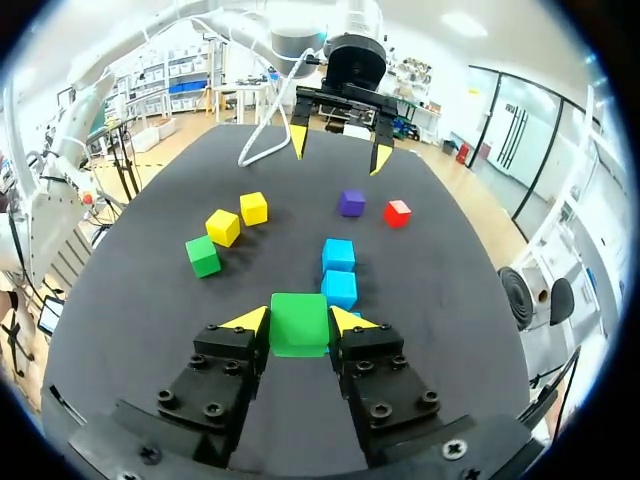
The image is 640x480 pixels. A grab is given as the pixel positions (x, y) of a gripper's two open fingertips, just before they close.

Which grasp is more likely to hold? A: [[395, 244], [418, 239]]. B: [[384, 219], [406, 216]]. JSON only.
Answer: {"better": "B", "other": "misses"}

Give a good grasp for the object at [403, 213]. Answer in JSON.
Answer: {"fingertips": [[384, 203], [414, 233]]}

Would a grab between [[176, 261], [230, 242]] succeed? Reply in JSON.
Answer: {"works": false, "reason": "blocked"}

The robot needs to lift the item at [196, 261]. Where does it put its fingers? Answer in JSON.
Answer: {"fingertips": [[185, 269], [225, 253]]}

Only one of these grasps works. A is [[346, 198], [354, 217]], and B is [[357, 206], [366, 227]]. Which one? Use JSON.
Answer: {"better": "A", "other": "finger_hits_object"}

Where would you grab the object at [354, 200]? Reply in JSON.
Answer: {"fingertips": [[329, 205], [370, 209]]}

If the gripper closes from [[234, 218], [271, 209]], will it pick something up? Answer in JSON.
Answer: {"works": true}

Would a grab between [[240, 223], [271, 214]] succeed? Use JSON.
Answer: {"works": true}

